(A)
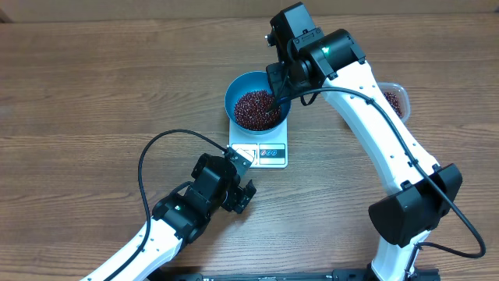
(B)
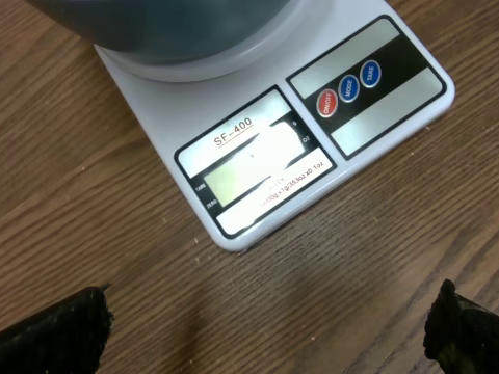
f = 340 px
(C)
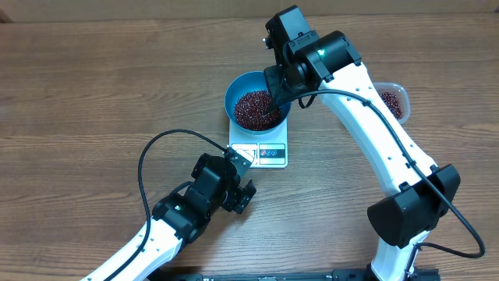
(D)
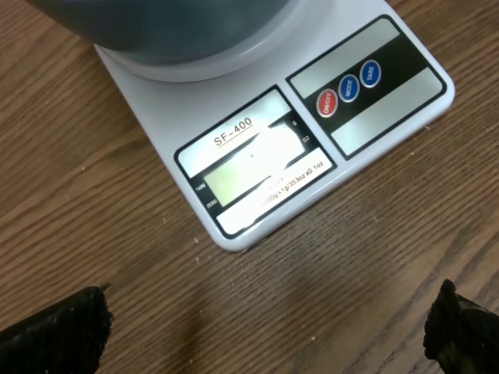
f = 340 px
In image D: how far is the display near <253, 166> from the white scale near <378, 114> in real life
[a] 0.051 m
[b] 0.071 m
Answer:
[b] 0.071 m
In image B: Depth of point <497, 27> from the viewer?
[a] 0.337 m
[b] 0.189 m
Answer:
[b] 0.189 m
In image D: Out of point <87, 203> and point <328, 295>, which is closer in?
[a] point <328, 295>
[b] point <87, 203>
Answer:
[a] point <328, 295>
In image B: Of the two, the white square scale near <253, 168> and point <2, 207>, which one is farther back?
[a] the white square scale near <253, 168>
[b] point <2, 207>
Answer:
[b] point <2, 207>
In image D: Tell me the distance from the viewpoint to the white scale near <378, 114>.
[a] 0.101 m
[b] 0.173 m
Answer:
[b] 0.173 m
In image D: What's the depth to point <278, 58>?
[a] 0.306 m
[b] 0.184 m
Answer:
[b] 0.184 m
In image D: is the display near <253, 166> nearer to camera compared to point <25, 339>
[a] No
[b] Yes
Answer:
[a] No
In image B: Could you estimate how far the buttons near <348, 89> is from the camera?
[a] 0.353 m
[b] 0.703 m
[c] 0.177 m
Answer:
[c] 0.177 m
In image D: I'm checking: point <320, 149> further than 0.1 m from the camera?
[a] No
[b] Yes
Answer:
[b] Yes
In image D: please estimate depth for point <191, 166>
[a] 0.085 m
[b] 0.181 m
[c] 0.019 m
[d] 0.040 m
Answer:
[b] 0.181 m
